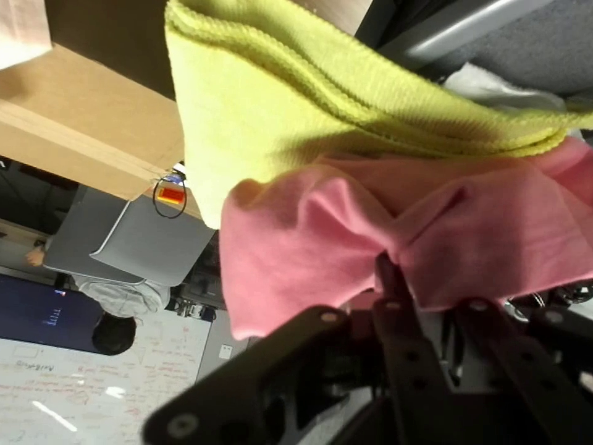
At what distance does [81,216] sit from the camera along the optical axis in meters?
1.639

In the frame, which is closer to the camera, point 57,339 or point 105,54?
point 105,54

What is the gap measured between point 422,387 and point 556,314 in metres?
0.053

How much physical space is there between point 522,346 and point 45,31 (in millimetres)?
365

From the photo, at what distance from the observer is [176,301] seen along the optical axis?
11.718 ft

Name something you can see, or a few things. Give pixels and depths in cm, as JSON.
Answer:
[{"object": "pink cloth", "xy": [306, 248], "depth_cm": 16.1}]

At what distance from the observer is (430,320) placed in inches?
5.54

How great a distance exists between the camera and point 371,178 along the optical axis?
0.541 ft

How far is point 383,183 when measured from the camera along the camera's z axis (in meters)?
0.163

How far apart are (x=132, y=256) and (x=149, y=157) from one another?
4.047 feet

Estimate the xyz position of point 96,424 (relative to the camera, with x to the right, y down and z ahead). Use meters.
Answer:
(-1.426, 1.449, 3.336)

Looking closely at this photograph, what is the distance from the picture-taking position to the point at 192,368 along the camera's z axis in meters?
3.836

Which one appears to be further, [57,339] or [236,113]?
[57,339]

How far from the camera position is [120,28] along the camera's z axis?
363mm

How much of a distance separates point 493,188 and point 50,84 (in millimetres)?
388

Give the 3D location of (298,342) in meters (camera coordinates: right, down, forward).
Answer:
(0.001, 0.029, 0.108)

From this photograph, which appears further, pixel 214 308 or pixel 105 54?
pixel 214 308

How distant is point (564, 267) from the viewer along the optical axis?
143 mm
